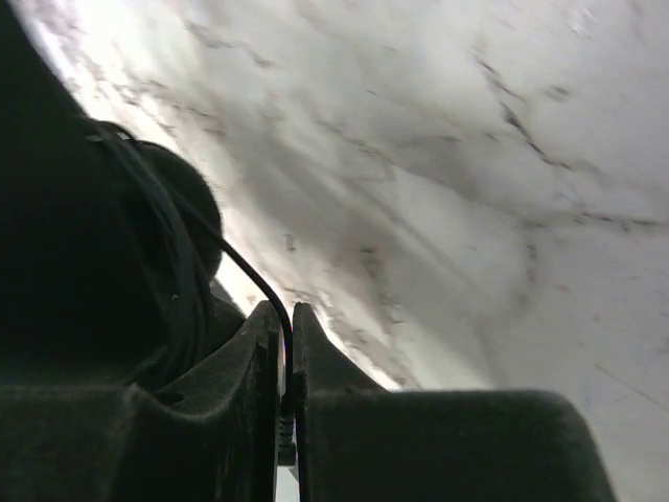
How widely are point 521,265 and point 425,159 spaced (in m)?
0.034

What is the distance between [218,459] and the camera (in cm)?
5.1

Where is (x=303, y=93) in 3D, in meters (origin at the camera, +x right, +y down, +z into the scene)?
(-0.010, -0.048, 0.139)

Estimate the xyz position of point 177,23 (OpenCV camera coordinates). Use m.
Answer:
(-0.063, -0.091, 0.176)

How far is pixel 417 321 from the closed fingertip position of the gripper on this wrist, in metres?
0.042

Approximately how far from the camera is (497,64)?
0.305ft

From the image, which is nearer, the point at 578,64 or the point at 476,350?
the point at 578,64

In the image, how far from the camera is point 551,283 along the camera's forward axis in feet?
0.349

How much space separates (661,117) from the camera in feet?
0.255

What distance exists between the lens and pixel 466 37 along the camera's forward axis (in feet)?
0.311

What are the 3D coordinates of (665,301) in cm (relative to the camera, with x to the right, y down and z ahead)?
(6.3, 1.0, 9.0)

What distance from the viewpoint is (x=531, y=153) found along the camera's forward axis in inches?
3.78

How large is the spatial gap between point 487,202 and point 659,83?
0.132 feet

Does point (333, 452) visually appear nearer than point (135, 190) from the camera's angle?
Yes

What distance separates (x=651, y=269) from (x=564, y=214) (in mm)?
18

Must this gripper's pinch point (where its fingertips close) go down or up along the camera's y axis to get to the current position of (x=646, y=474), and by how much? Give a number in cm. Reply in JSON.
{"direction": "down", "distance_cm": 3.3}

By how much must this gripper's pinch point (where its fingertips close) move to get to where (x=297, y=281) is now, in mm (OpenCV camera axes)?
(-1, -6, 49)

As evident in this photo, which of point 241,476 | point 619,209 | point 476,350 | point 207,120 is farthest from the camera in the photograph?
point 207,120

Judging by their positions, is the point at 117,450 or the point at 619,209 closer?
the point at 117,450

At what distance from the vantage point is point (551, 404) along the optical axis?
0.034m

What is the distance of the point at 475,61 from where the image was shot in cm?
9.6

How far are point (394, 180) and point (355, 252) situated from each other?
36 millimetres

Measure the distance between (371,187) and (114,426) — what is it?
0.112 meters

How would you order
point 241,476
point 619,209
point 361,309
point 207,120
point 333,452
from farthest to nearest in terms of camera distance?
point 207,120, point 361,309, point 619,209, point 241,476, point 333,452

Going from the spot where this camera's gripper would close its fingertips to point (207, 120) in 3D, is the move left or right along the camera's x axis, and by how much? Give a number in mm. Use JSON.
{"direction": "left", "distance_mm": 40}

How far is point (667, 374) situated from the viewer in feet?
0.315
